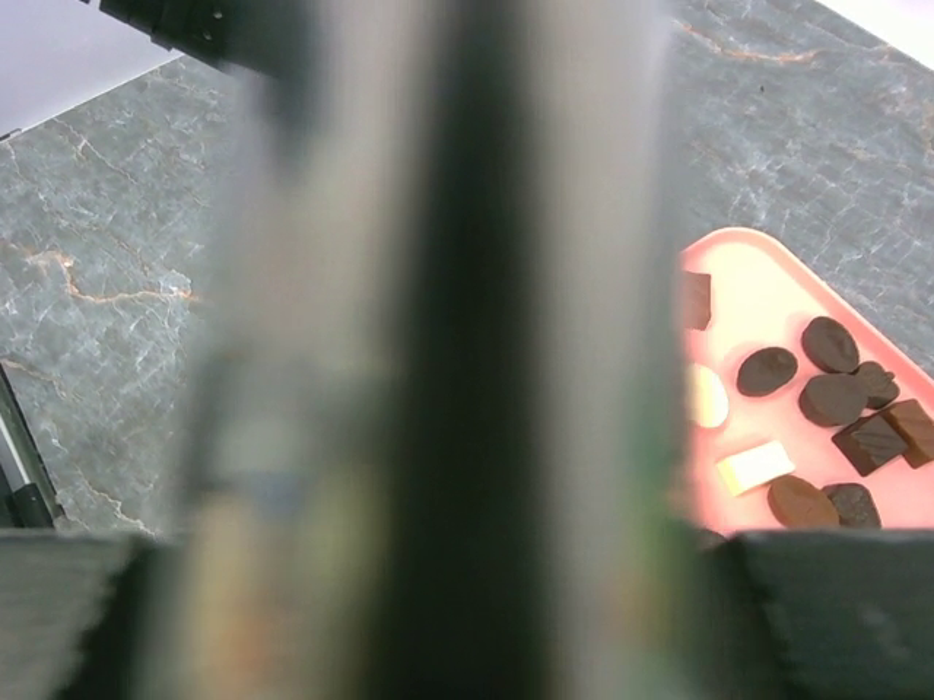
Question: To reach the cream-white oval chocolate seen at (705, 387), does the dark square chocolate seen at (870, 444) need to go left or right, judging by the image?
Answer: Left.

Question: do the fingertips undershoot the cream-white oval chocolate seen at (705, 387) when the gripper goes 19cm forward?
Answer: Nope.

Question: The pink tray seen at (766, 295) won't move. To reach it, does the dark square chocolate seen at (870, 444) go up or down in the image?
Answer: Up.

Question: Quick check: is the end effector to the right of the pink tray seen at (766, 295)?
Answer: Nope.

